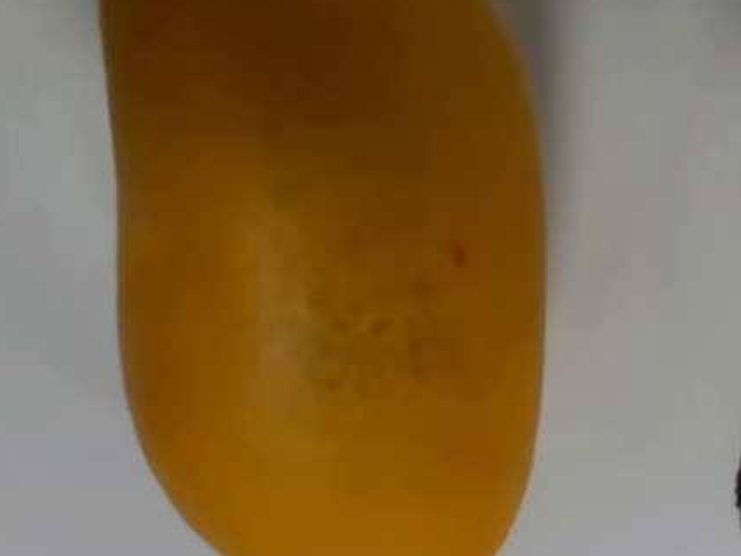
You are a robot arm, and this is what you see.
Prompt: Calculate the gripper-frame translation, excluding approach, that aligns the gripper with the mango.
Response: left by 0.1 inches, then up by 0.9 inches

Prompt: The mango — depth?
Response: 4.7 inches

